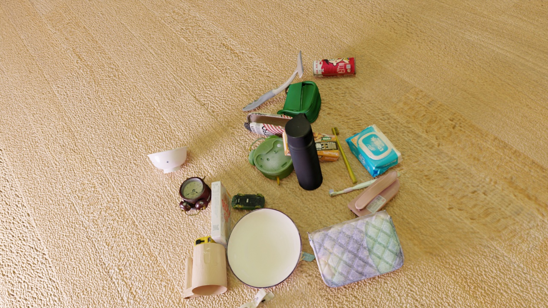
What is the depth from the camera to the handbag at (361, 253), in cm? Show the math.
Edges: (316, 262), (398, 237)
Physical size across the line of sight ≈ 19.5 cm
Size in pixels = √((398 - 316)² + (262 - 237)²) = 86 px
Focal length ≈ 390 px
Distance = focal length · physical size / size in pixels = 390 · 19.5 / 86 = 88.4 cm
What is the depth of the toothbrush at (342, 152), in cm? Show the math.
Edges: (333, 127), (355, 184)
Physical size across the line of sight ≈ 16.8 cm
Size in pixels = √((355 - 333)² + (184 - 127)²) = 61 px
Distance = focal length · physical size / size in pixels = 390 · 16.8 / 61 = 107.4 cm
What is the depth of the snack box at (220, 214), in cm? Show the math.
Edges: (221, 182), (220, 244)
Physical size across the line of sight ≈ 16.0 cm
Size in pixels = √((221 - 220)² + (244 - 182)²) = 62 px
Distance = focal length · physical size / size in pixels = 390 · 16.0 / 62 = 100.6 cm
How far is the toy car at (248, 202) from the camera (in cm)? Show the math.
Edges: (231, 201), (264, 202)
Physical size across the line of sight ≈ 9.0 cm
Size in pixels = √((264 - 231)² + (202 - 201)²) = 33 px
Distance = focal length · physical size / size in pixels = 390 · 9.0 / 33 = 106.4 cm
